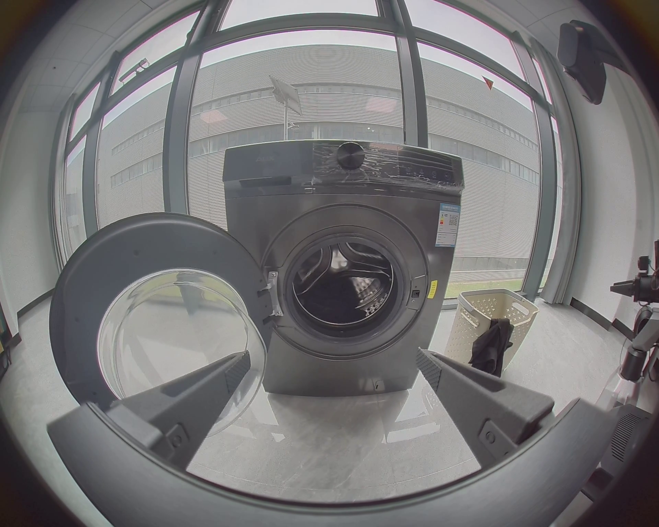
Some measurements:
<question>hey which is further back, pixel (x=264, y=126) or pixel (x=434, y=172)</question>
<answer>Pixel (x=264, y=126).</answer>
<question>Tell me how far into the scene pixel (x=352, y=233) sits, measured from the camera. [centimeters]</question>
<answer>41.2 centimeters.</answer>
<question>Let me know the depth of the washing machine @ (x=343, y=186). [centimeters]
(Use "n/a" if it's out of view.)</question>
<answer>36.8 centimeters.</answer>
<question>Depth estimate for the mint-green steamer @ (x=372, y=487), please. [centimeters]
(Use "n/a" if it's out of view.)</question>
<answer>n/a</answer>
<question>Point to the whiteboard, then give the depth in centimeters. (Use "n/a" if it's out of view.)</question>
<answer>n/a</answer>
